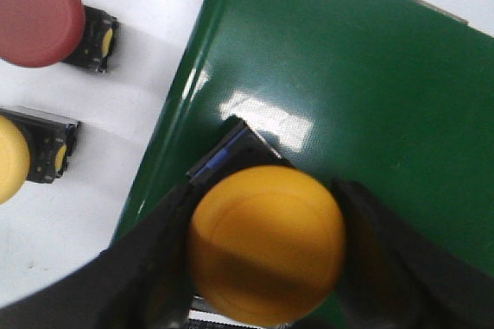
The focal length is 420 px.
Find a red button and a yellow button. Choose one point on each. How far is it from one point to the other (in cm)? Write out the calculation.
Red button: at (36, 16), depth ≈ 15.8 cm
Yellow button: at (8, 148), depth ≈ 15.8 cm
Difference in the image plane ≈ 5.0 cm
Depth difference = 15.8 - 15.8 = 0.0 cm
Distance = sqrt(difference in the image plane^2 + depth difference^2) = sqrt(5.0^2 + 0.0^2) = 5.0 cm
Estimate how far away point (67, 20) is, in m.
0.160
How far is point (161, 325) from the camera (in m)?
0.085
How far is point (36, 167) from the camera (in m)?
0.193
